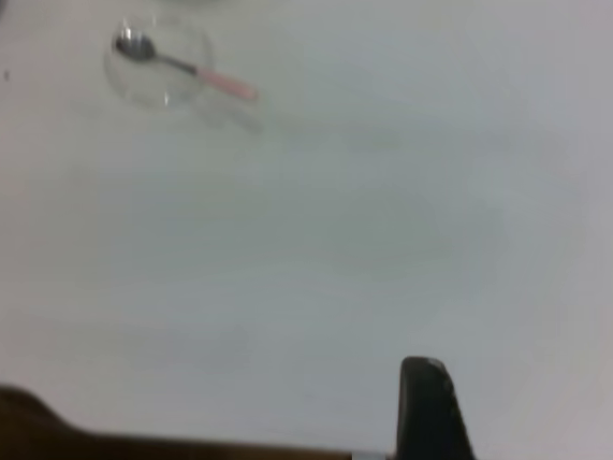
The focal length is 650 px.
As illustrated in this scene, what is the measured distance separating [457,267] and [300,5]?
0.850ft

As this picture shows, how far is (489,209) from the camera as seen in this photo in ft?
1.63

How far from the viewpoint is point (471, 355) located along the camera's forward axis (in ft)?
1.50

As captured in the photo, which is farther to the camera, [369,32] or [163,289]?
[369,32]

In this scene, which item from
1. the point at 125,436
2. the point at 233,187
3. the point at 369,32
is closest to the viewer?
the point at 125,436

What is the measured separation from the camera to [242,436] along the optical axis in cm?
43.0

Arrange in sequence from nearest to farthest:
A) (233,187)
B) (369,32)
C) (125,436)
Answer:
(125,436) < (233,187) < (369,32)

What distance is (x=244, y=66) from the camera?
0.53m

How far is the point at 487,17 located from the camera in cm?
56.1

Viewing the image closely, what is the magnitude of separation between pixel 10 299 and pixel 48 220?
0.06m

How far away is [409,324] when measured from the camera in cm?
46.3

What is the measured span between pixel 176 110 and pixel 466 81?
0.24 metres

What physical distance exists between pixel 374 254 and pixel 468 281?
0.231ft

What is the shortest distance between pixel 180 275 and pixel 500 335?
0.23 meters

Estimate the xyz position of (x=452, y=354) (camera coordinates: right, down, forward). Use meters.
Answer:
(0.101, 0.086, 0.456)

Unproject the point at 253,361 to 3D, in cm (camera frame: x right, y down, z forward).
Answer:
(-3.6, 9.0, 44.8)

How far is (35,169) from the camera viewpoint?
1.616 ft

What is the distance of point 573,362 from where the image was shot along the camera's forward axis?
0.46 m

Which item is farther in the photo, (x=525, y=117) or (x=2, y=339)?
(x=525, y=117)

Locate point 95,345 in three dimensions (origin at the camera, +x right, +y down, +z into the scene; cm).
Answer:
(-14.4, 7.9, 44.8)

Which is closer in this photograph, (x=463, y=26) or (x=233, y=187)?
(x=233, y=187)

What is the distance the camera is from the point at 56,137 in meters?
0.50

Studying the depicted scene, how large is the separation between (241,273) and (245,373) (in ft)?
0.23
